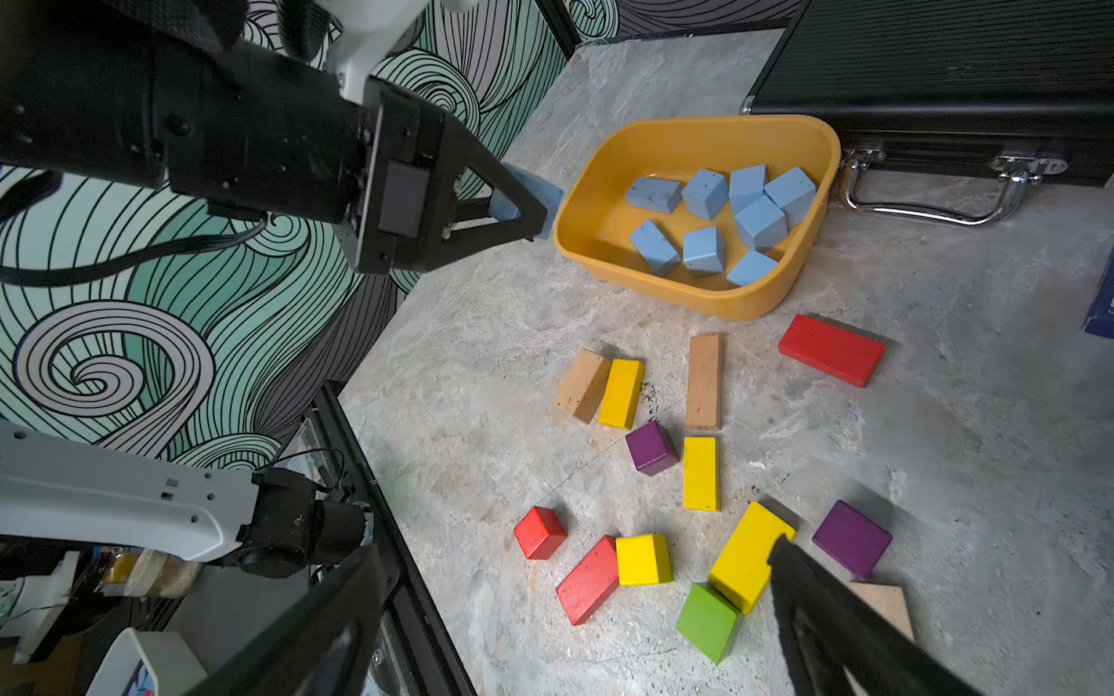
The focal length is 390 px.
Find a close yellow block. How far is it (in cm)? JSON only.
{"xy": [624, 380], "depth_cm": 36.1}
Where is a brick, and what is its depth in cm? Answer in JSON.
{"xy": [825, 346], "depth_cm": 28.7}
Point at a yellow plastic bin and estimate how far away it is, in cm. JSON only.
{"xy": [671, 148], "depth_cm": 41.7}
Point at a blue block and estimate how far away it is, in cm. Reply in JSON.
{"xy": [705, 192], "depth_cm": 37.3}
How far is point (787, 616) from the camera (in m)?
0.09
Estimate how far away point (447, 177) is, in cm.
16.8
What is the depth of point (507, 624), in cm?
34.0
